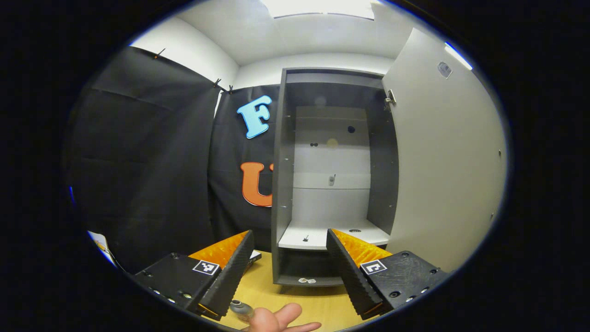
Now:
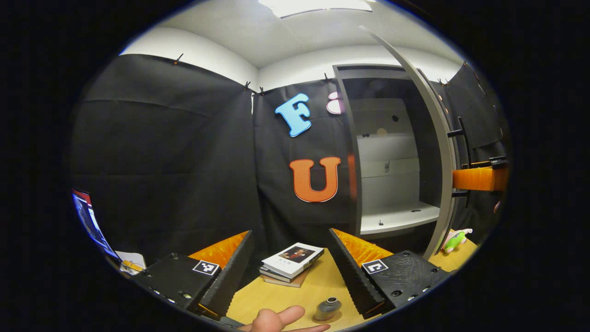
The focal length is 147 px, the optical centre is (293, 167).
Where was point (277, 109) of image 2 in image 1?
[239, 110]
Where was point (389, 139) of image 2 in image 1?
[339, 151]
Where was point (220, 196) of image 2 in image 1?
[172, 190]
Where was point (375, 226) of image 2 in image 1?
[298, 241]
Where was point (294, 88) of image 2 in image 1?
[261, 89]
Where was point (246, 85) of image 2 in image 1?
[216, 83]
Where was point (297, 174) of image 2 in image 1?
[247, 176]
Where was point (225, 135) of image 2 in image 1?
[184, 131]
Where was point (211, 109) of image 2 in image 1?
[176, 105]
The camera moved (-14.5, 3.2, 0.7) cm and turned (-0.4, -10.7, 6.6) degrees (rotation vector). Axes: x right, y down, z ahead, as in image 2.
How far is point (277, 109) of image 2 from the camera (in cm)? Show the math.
In image 1: (239, 110)
Lens distortion: too large to triangulate
Estimated depth ~ 102.9 cm
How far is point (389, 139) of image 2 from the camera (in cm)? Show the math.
In image 1: (339, 151)
Lens distortion: too large to triangulate
Estimated depth ~ 57.6 cm
